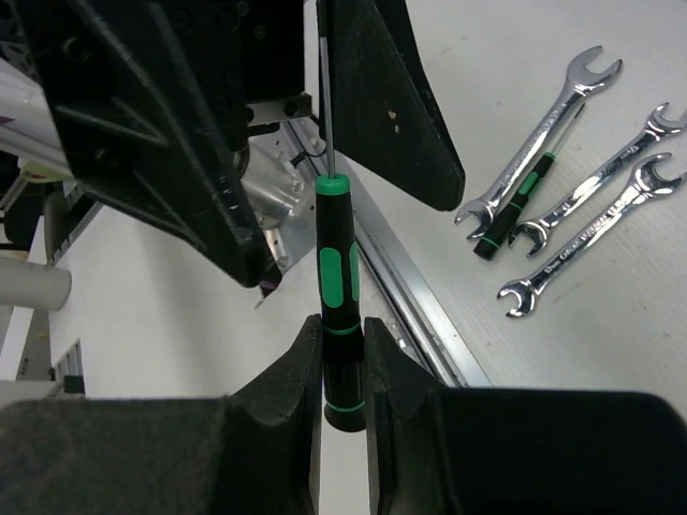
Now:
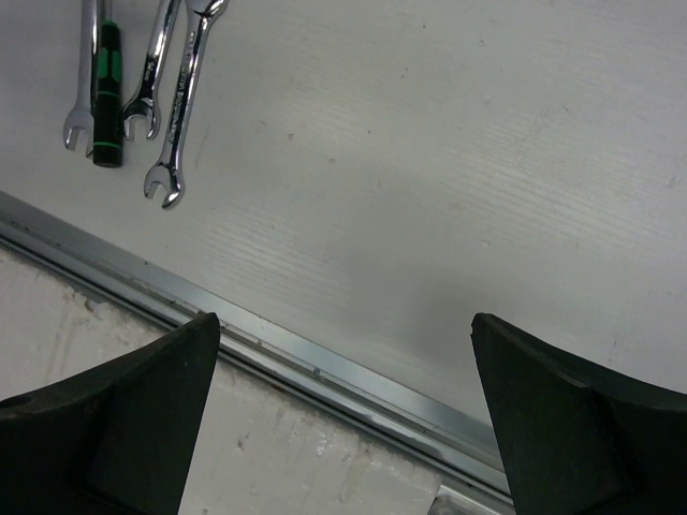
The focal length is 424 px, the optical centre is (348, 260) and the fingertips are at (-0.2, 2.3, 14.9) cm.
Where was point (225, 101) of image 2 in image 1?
[617, 270]
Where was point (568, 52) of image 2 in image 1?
out of view
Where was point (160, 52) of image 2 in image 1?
[579, 199]
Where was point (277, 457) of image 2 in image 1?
out of view
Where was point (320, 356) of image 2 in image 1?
out of view
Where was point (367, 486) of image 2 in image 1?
out of view
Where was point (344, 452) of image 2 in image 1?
out of view
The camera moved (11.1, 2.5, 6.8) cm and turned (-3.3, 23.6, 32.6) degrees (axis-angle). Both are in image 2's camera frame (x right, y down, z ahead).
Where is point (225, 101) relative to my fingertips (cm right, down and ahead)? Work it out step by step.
In image 1: (617, 270)
Lens distortion: small
Corrected for the turn = (617, 270) rotated by (3.3, -23.6, -32.6) degrees = (386, 164)
Disparity in x = 386 - 225 = 161 px
Pixels from centre = 386 - 348 = 38 px
Depth = (focal length · move right - pixels from centre · move ahead) / disparity = (424 · 11.1 - 38 · 6.8) / 161 = (4706.4 - 258.4) / 161 = 4448 / 161 = 27.6 cm
Right of the camera = (x - centre x) · depth / focal length = (225 - 348) · 27.6 / 424 = -8.0 cm
Down from the camera = (y - centre y) · depth / focal length = (101 - 260) · 27.6 / 424 = -10.4 cm
Offset = (right, down, depth) - fingertips = (-8.0, -10.4, 27.6) - (-0.2, 2.3, 14.9) = (-7.8, -12.7, 12.7) cm
Between the fingers? no
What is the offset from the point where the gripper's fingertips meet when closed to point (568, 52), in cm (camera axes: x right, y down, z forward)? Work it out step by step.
In image 1: out of view, so can't triangulate
Depth ≈ 22.0 cm
Right of the camera ≈ 11.6 cm
Down from the camera ≈ -11.0 cm
Offset = (right, down, depth) - fingertips = (11.6, -11.0, 22.0) - (-0.2, 2.3, 14.9) = (11.8, -13.3, 7.1) cm
Between the fingers? no
